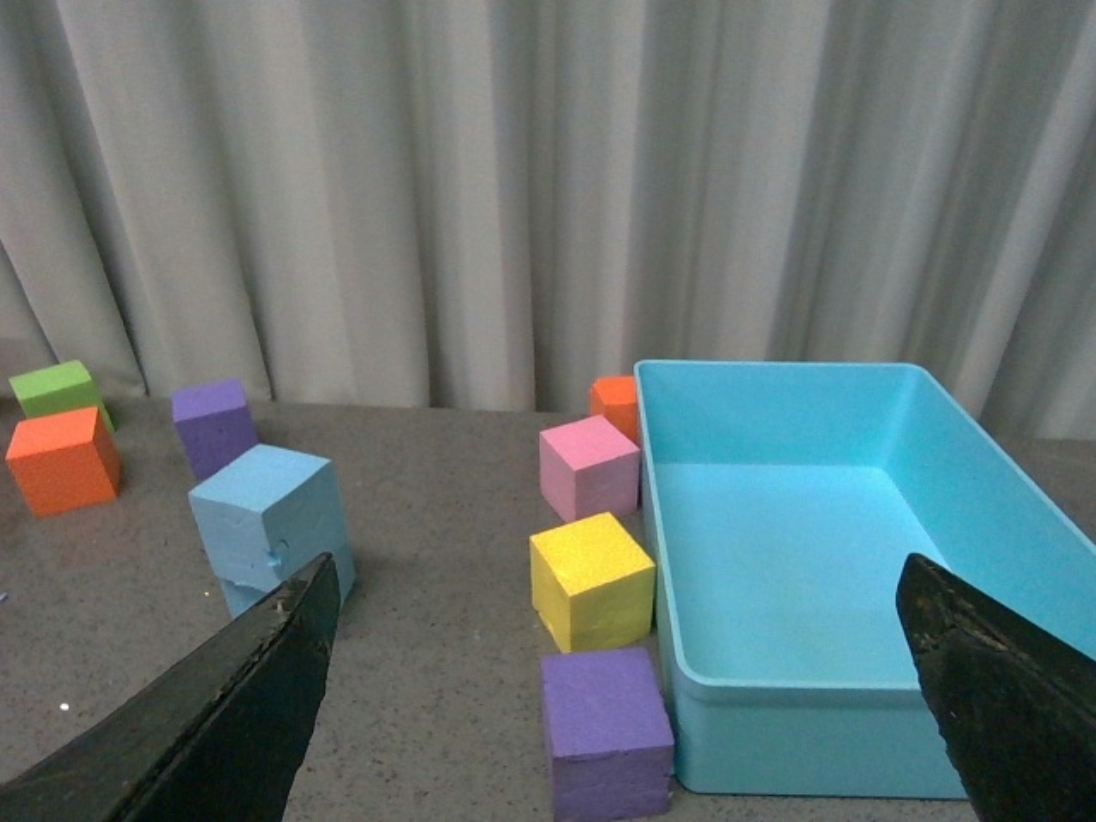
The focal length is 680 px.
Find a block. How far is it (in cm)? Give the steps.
Position in the image: (62, 454)
Endpoints: (52, 414), (75, 508)
Size in pixels = √((75 - 52)² + (508 - 414)²) = 97 px
Real size ≈ 8.2 cm
Depth = focal length · real size / size in pixels = 680 · 8.2 / 97 = 57.5 cm
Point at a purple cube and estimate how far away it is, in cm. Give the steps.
Position in the image: (607, 723)
Endpoints: (547, 741), (670, 729)
Size in pixels = √((670 - 547)² + (741 - 729)²) = 124 px
Real size ≈ 5.8 cm
Depth = focal length · real size / size in pixels = 680 · 5.8 / 124 = 31.8 cm
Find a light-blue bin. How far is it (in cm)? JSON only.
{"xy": [797, 478], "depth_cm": 60.0}
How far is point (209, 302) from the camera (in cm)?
66.8
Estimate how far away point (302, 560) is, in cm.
42.5
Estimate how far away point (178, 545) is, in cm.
52.8
